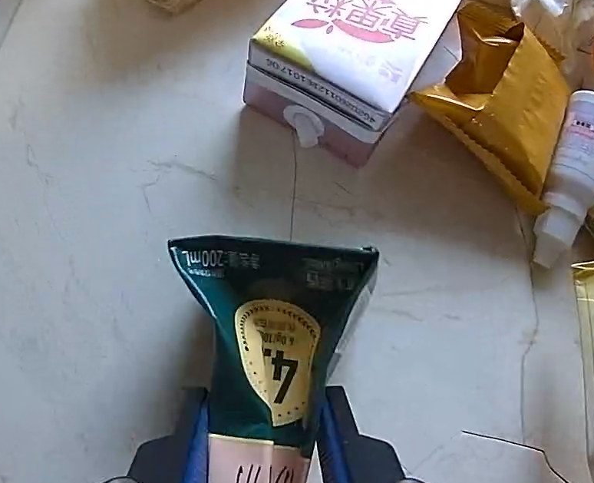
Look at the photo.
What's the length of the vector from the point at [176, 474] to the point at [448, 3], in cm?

I get 18.1 cm.

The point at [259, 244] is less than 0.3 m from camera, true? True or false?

true

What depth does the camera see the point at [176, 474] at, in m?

About 0.082 m.

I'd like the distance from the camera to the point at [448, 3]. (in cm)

It's about 16.2 cm away.

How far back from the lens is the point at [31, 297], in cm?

Depth: 14.2 cm.

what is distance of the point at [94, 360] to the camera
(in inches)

Roughly 5.5 in from the viewpoint.

